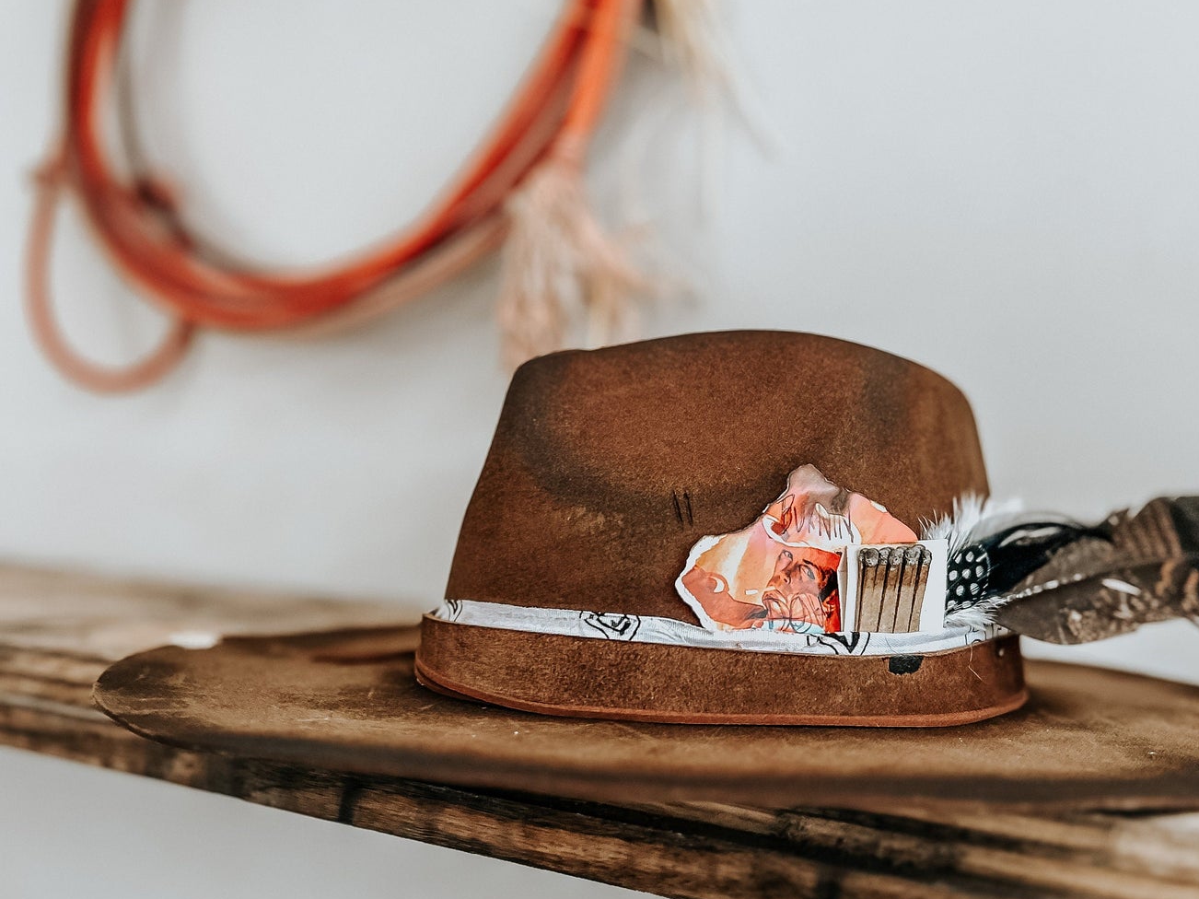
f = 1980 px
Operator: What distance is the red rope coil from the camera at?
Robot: 34.4 in
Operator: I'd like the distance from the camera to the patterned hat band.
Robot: 22.6 in
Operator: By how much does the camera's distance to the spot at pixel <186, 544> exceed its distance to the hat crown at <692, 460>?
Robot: 15.1 in
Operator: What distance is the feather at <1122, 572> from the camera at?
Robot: 22.4 in
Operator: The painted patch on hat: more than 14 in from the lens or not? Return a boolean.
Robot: true
